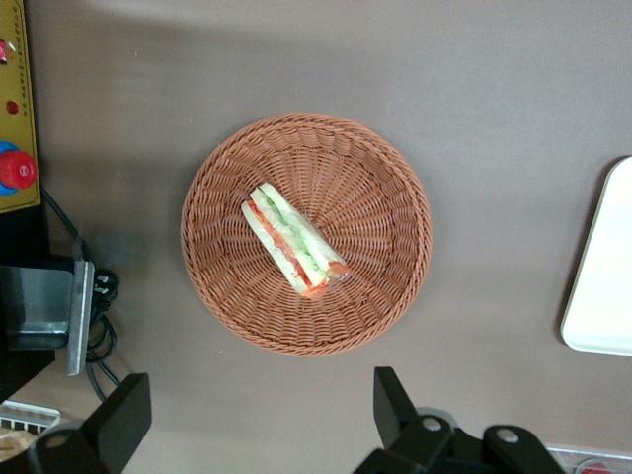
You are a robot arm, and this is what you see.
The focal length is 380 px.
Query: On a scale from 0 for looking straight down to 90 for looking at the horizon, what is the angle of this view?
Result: 15 degrees
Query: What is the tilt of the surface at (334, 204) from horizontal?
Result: 2 degrees
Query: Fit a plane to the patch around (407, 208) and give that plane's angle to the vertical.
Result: 23 degrees
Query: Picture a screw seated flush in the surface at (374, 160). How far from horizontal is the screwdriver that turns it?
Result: 23 degrees
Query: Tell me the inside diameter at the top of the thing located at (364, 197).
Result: 27.5 cm
